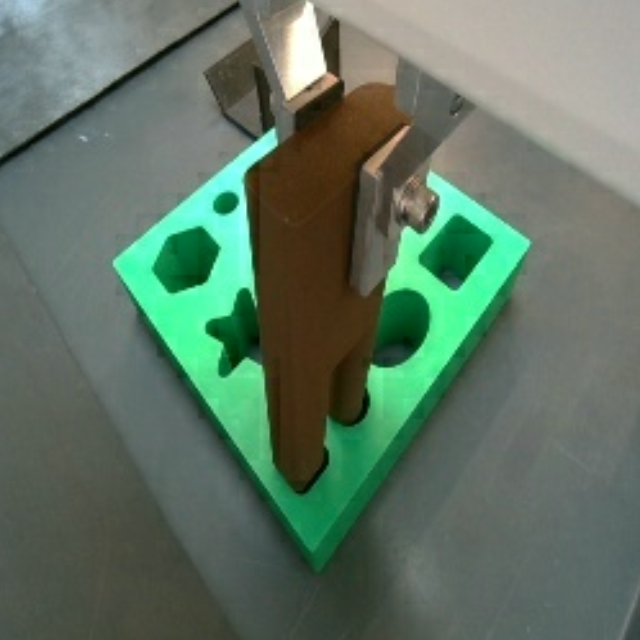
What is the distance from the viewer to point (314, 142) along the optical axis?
0.422 ft

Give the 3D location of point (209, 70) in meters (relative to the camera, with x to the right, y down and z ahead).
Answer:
(-0.128, -0.217, 0.462)

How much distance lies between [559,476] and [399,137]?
0.243 meters

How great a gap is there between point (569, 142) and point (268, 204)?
2.96 inches

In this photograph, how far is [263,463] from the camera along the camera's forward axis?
241 mm

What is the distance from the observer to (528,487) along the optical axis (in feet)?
0.905

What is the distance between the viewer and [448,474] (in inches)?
11.11

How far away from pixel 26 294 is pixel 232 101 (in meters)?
0.266

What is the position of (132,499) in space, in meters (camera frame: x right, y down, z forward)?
(-0.125, 0.090, 0.265)

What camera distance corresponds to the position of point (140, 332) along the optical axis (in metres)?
0.347

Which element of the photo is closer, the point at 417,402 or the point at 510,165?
the point at 417,402

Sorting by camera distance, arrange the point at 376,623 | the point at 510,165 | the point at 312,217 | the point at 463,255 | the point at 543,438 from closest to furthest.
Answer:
the point at 312,217, the point at 376,623, the point at 543,438, the point at 463,255, the point at 510,165

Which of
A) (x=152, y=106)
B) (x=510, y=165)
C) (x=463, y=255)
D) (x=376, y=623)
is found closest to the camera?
(x=376, y=623)

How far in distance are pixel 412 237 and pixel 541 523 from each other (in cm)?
17.3

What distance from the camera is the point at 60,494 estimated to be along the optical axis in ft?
0.781

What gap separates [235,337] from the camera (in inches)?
12.03

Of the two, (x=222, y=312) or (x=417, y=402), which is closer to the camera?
(x=417, y=402)

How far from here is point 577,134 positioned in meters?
0.064

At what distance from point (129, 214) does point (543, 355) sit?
40.1 cm

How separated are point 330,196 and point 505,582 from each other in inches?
9.08

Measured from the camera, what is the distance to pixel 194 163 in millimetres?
445

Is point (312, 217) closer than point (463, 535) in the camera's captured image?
Yes

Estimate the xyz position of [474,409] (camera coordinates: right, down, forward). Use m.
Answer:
(0.115, 0.051, 0.302)
